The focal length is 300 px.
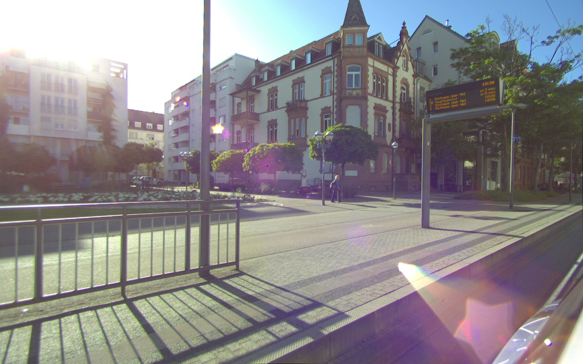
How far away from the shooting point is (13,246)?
6680 millimetres

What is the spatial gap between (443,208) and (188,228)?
35.1ft

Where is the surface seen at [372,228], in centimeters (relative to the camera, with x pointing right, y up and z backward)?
(216, -122, -767)

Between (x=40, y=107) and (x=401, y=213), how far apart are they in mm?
47760

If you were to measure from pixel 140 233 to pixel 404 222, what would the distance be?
24.0ft

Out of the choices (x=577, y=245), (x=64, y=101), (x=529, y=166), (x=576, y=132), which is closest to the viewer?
(x=577, y=245)

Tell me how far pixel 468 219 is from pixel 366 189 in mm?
20682

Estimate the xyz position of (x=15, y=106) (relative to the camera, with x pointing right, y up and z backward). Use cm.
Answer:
(-3490, 885, -3859)

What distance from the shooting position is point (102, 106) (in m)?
46.4

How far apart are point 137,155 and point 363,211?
77.9 feet

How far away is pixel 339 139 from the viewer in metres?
20.1

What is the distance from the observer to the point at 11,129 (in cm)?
3828

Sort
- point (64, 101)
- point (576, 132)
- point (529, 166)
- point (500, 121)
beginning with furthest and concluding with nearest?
1. point (529, 166)
2. point (64, 101)
3. point (576, 132)
4. point (500, 121)

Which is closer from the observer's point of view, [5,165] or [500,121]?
[500,121]

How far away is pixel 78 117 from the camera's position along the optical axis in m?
42.5

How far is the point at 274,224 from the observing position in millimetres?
9064

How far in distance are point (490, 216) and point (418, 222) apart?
3.40 m

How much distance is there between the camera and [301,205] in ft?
49.8

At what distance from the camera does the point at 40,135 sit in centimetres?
4047

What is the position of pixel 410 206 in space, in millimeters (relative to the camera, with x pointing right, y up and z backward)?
(6174, -1337, -15185)

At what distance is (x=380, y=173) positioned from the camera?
3156 cm

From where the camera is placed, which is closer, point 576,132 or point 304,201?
point 304,201

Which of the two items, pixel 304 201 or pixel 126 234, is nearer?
pixel 126 234
